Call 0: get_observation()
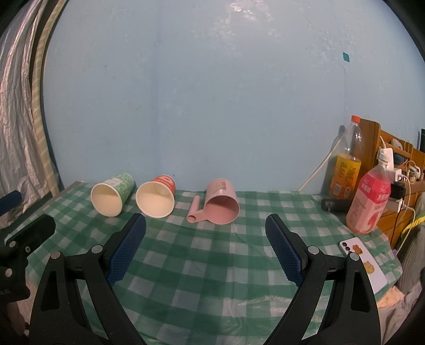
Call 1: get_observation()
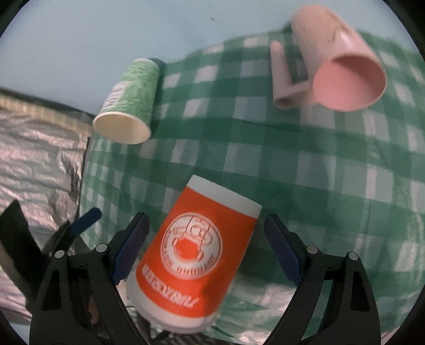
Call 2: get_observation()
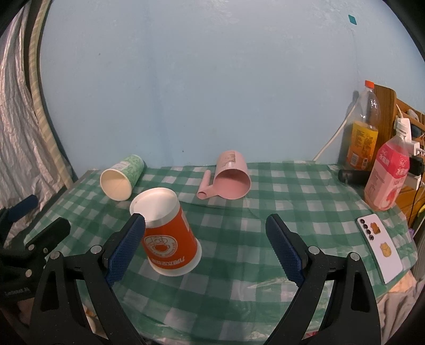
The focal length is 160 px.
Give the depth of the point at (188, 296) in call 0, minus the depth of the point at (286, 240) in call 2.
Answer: 102 mm
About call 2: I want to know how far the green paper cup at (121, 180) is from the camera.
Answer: 391 mm
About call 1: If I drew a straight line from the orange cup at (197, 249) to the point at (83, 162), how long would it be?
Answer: 606 mm
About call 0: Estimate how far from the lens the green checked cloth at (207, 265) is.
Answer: 234 mm
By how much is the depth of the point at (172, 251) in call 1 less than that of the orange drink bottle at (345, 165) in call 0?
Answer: 242 mm
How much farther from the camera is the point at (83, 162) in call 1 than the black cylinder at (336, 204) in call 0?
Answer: 149 mm
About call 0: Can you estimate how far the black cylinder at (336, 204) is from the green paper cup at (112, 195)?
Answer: 600 mm
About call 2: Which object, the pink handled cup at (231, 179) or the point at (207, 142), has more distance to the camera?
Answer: the point at (207, 142)
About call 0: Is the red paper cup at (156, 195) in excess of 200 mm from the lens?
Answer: yes
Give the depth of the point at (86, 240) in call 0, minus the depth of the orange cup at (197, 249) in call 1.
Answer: 156 mm
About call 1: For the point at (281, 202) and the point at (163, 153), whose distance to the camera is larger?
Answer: the point at (163, 153)
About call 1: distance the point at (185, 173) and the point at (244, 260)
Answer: 110 mm
